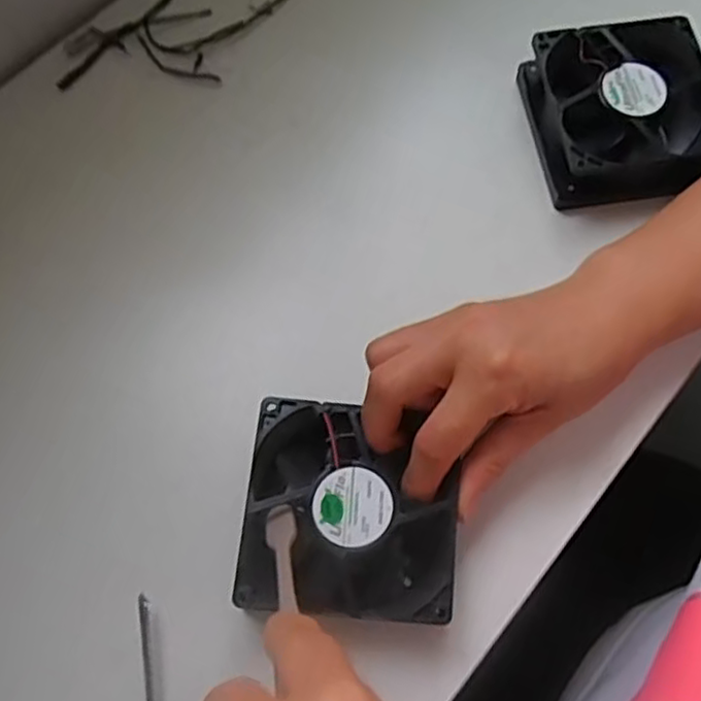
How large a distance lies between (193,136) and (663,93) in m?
0.264

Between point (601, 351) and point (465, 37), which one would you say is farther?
point (465, 37)

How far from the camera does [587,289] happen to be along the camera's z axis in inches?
12.68

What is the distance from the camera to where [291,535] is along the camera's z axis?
0.296 m

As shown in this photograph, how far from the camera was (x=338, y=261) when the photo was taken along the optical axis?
41.3 cm

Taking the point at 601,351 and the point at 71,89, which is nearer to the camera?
the point at 601,351

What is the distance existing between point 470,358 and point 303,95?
0.704ft

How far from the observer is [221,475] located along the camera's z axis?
16.22 inches

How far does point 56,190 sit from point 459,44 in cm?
26.0

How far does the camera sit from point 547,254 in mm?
389

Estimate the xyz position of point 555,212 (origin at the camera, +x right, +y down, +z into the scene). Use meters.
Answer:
(0.116, -0.077, 0.390)

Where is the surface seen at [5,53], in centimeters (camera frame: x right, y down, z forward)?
(-19.4, -16.8, 41.6)

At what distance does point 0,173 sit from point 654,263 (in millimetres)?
359

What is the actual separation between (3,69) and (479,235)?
0.948 feet

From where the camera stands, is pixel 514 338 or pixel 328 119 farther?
pixel 328 119

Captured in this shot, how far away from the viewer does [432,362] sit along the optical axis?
11.67 inches

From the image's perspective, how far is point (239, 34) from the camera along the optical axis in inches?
17.02

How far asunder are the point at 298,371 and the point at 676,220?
0.721ft

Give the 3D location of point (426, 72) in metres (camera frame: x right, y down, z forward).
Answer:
(0.047, -0.170, 0.434)

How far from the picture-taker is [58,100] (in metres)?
0.420

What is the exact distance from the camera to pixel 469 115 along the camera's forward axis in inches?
16.70
